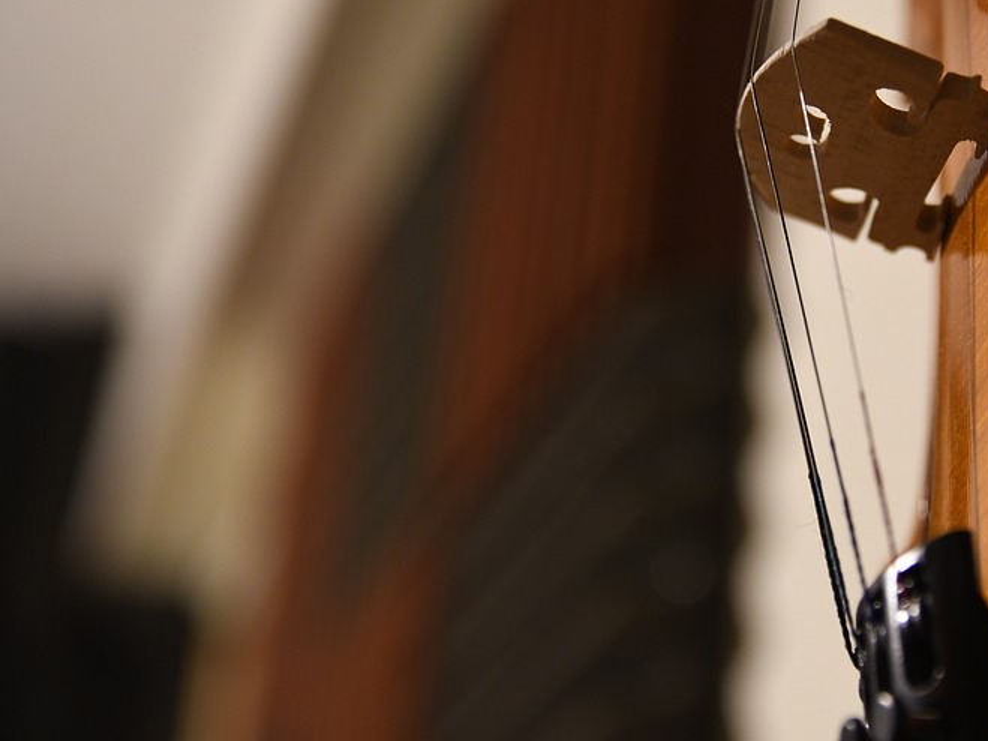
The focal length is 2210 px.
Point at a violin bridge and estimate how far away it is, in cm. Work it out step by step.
Location: (862, 134)
Endpoints: (739, 116), (982, 152)
Apparent span = sqrt((982 - 739)^2 + (152 - 116)^2) = 246 px
Real span ≈ 3.5 cm
Depth = focal length * real span / apparent span = 2210 * 3.5 / 246 = 31.4 cm
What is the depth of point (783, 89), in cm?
31.8
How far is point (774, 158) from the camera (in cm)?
33.2
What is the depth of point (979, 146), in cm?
31.5
